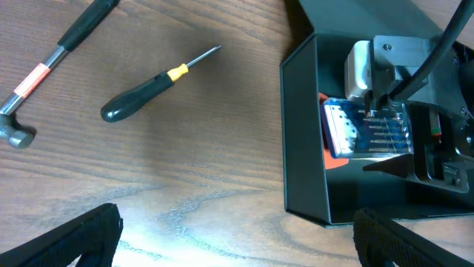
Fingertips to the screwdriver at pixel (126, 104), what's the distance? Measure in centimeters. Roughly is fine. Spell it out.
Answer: nineteen centimetres
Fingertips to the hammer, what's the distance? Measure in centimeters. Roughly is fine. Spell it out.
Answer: twenty-three centimetres
